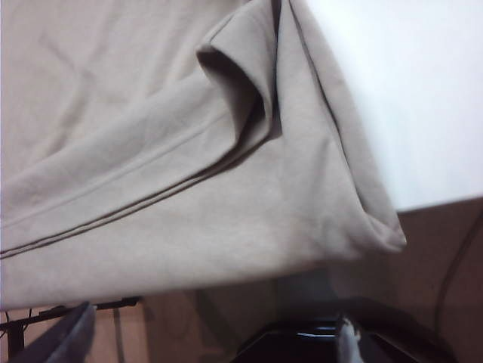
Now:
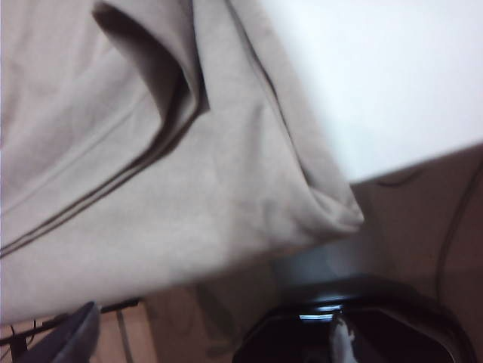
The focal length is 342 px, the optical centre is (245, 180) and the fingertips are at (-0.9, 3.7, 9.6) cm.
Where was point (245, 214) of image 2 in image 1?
[306, 228]
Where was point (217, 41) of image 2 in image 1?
[296, 85]
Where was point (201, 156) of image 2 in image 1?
[266, 175]
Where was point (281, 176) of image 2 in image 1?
[341, 200]
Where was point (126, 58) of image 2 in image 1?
[216, 89]
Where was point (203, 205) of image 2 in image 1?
[263, 216]
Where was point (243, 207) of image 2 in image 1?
[305, 222]
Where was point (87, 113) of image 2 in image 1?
[160, 126]
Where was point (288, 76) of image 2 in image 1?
[354, 119]
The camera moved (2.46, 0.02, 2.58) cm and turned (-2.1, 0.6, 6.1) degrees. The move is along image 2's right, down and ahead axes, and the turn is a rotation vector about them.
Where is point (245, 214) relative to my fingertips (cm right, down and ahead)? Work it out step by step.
Same point in image 1: (306, 228)
Lens distortion: small
With the camera's turn undone = (306, 228) rotated by (2.1, -0.6, -6.1) degrees = (306, 209)
Parallax in x = 306 - 245 = 61 px
Pixels from centre = 306 - 245 = 61 px
Depth = (focal length * move right - pixels from centre * move ahead) / parallax = (342 * 2.46 - 61 * 2.58) / 61 = (841.32 - 157.38) / 61 = 683.94 / 61 = 11.2 cm
Right of the camera = (x - centre x) * depth / focal length = (245 - 245) * 11.2 / 342 = 0.0 cm
Down from the camera = (y - centre y) * depth / focal length = (214 - 180) * 11.2 / 342 = 1.1 cm
Offset = (right, down, depth) - fingertips = (0.0, 1.1, 11.2) - (-0.9, 3.7, 9.6) = (0.9, -2.6, 1.6) cm
Between the fingers? no
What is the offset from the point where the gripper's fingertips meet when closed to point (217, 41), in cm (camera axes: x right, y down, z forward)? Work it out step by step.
Same point in image 1: (296, 85)
Lens distortion: small
With the camera's turn undone = (296, 85) rotated by (2.1, -0.6, -6.1) degrees = (282, 67)
Parallax in x = 282 - 217 = 65 px
Pixels from centre = 282 - 245 = 37 px
Depth = (focal length * move right - pixels from centre * move ahead) / parallax = (342 * 2.46 - 37 * 2.58) / 65 = (841.32 - 95.46) / 65 = 745.86 / 65 = 11.5 cm
Right of the camera = (x - centre x) * depth / focal length = (217 - 245) * 11.5 / 342 = -0.9 cm
Down from the camera = (y - centre y) * depth / focal length = (41 - 180) * 11.5 / 342 = -4.7 cm
Offset = (right, down, depth) - fingertips = (-0.9, -4.7, 11.5) - (-0.9, 3.7, 9.6) = (0.0, -8.4, 1.9) cm
Between the fingers? no
